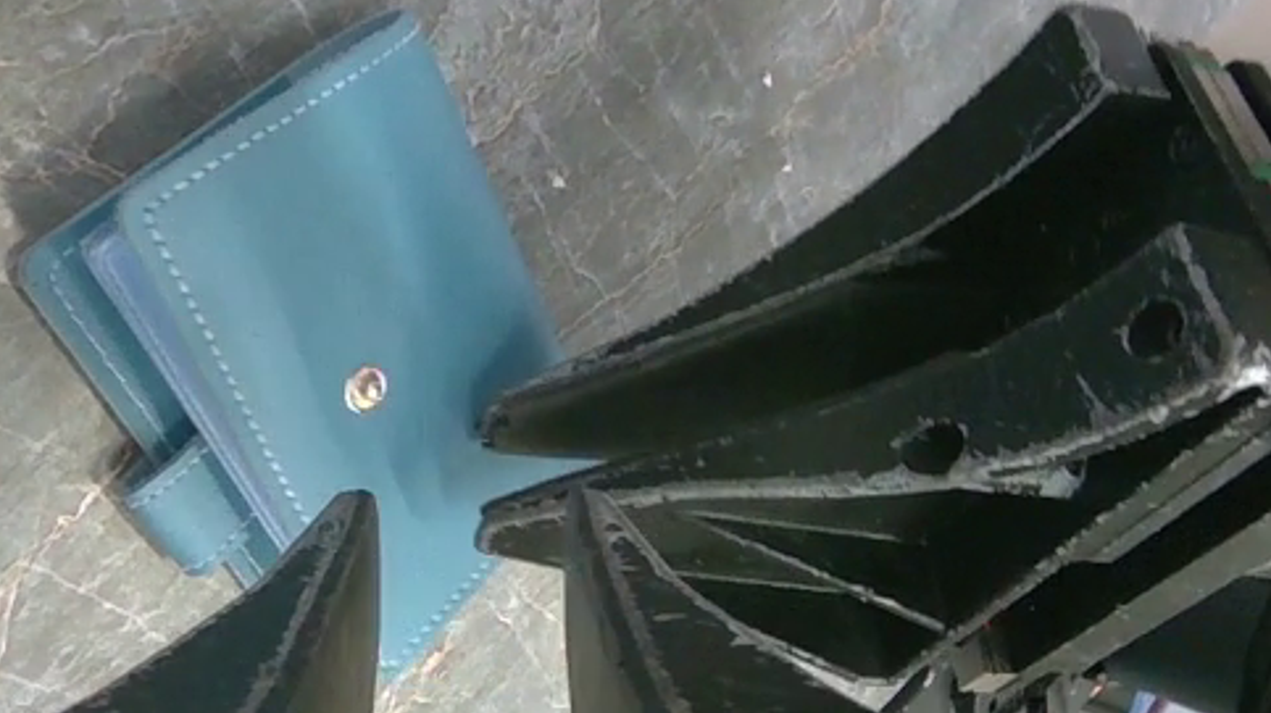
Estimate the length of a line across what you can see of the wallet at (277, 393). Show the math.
Real span ≈ 7.9 cm
Endpoints: (140, 458), (529, 277)
Span in the image = √((529 - 140)² + (458 - 277)²) = 429 px
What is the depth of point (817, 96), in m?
0.295
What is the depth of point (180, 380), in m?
0.178
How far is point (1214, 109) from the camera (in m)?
0.154
